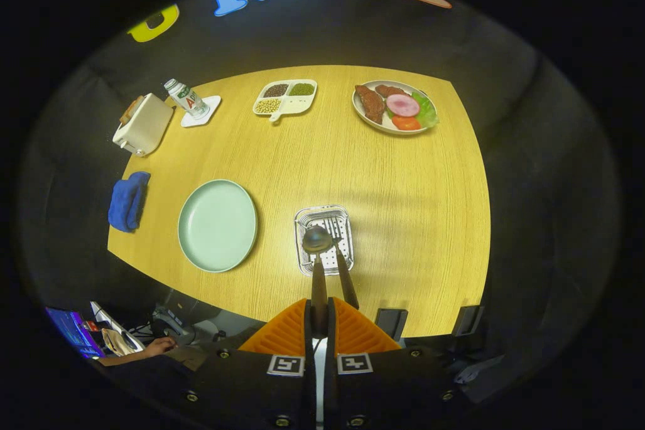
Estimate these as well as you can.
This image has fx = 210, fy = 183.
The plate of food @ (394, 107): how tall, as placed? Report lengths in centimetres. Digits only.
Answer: 4.3
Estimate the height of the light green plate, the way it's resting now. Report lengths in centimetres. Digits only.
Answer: 1.5
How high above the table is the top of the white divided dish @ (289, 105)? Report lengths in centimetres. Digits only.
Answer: 2.0
